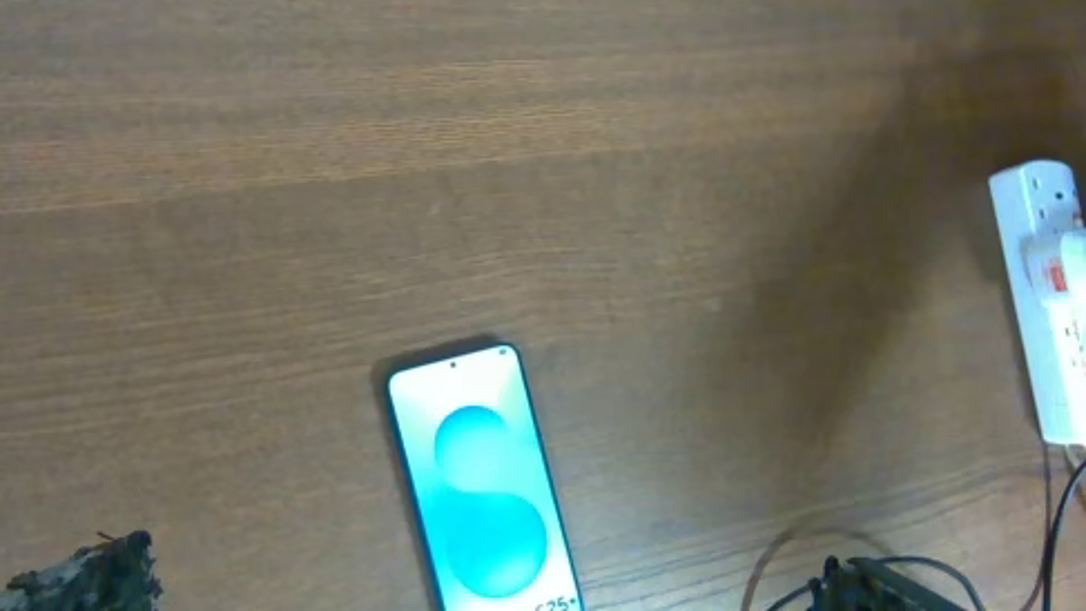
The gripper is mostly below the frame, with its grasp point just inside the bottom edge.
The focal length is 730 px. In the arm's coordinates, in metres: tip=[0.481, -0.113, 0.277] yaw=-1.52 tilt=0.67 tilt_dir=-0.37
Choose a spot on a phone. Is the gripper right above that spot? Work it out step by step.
Phone: at (464, 420)
Going straight down, the gripper lands at: (318, 483)
Offset right in the image ≈ 0.074 m
Offset up in the image ≈ 0.033 m
Image right, in the arm's axes = (cos(yaw), sin(yaw)) = (cos(-1.52), sin(-1.52)) = (0.051, -0.999)
Image up, in the arm's axes = (-sin(yaw), cos(yaw)) = (0.999, 0.051)
Move = offset right × image right + offset up × image up = 0.074 × (0.051, -0.999) + 0.033 × (0.999, 0.051) = (0.037, -0.072) m
New position = tip + move = (0.481, -0.113) + (0.037, -0.072) = (0.518, -0.185) m
Distance to move = √(0.037² + (-0.072)²) = 0.081 m
Lined up (within 0.02 m)? 0.081 ≥ 0.02, so no
